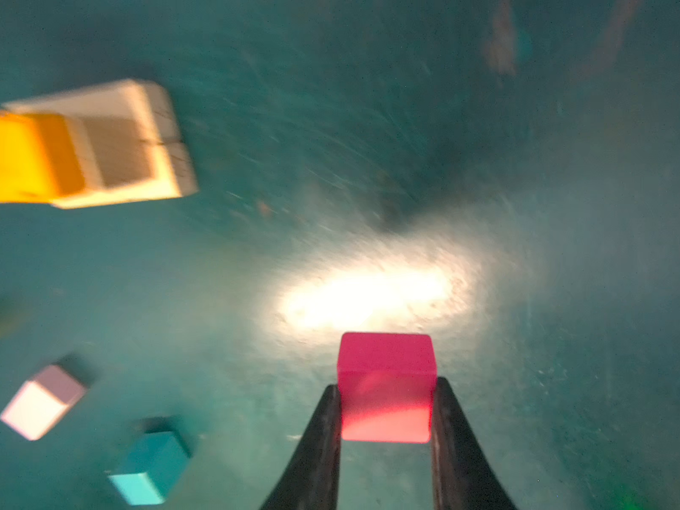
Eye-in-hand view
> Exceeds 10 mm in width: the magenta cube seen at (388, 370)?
Yep.
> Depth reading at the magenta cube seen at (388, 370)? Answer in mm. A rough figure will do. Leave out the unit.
83
